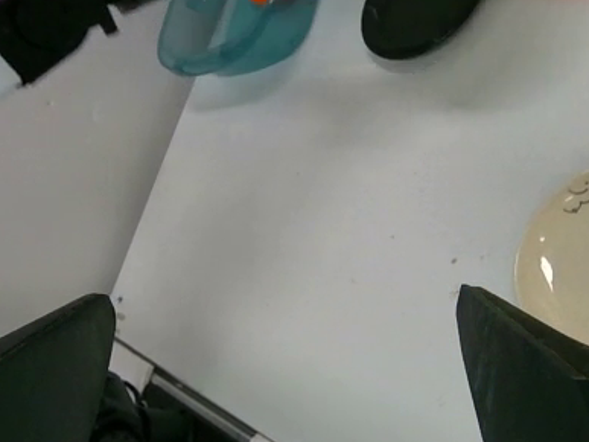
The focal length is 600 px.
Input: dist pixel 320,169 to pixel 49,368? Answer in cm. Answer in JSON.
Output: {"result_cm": 54.0}
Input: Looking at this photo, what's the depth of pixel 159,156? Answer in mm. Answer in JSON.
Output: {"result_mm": 928}
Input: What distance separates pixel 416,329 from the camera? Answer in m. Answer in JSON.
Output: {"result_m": 0.495}
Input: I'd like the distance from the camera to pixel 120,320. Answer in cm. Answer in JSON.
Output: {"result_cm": 82.7}
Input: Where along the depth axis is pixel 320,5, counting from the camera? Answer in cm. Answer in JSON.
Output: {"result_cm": 73.9}
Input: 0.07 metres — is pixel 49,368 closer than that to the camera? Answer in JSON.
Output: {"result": false}
